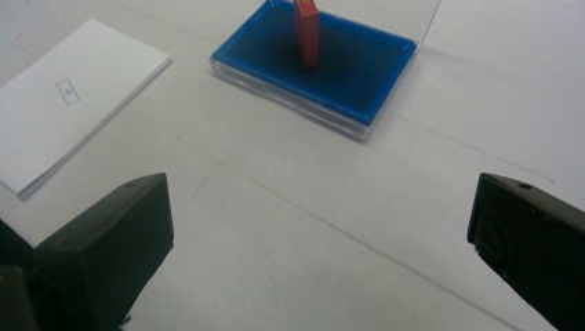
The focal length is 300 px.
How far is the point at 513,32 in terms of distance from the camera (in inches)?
9.46

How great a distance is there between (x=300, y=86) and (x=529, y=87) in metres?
0.165

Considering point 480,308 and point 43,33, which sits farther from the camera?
point 43,33

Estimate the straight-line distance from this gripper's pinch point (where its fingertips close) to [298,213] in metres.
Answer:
0.075

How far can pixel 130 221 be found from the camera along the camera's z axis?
7.0 cm

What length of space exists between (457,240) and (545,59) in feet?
0.545

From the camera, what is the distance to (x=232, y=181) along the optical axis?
197 mm

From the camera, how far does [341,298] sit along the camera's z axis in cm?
15.9

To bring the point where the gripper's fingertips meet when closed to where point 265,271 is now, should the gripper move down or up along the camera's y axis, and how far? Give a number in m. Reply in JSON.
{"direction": "down", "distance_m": 0.053}

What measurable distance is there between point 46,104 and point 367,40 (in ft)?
0.851

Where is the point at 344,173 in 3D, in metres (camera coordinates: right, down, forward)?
(0.034, 0.005, 0.194)

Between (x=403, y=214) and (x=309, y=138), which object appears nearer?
(x=403, y=214)

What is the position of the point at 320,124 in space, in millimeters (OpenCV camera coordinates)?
(20, -28, 212)

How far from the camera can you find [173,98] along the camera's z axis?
0.772ft

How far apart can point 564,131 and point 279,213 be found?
0.195 metres

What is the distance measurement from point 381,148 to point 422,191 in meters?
0.038

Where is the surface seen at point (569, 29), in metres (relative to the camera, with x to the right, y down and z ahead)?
(0.220, -0.107, 0.237)

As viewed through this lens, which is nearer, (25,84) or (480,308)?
(480,308)

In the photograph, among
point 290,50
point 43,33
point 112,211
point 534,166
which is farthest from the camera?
point 43,33

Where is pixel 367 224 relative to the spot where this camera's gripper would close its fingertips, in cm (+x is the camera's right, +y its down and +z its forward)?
(3.6, 2.8, 6.5)

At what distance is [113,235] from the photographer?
0.064 metres

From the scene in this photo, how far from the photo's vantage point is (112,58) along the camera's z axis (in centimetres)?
25.9

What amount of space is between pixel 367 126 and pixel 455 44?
11.9cm

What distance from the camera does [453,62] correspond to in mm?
231

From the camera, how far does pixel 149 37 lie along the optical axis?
10.72 inches

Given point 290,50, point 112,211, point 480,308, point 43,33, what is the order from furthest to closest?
point 43,33 → point 290,50 → point 480,308 → point 112,211

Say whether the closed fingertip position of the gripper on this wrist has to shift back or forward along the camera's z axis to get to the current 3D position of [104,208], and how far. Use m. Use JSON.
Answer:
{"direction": "back", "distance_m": 0.044}
